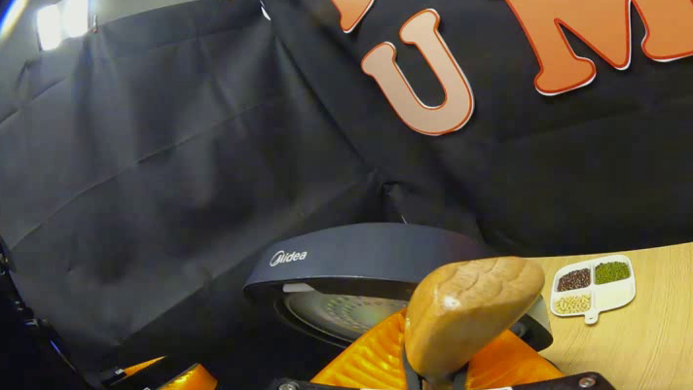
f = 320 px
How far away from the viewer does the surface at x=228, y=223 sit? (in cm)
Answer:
87.8
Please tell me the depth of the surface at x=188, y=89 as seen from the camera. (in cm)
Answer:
87.5
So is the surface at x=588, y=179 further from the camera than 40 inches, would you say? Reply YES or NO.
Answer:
NO
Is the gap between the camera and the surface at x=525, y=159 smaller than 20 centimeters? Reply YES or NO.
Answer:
NO
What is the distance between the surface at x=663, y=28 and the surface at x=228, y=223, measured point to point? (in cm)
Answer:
110.6
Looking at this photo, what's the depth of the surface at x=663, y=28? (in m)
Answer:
0.208
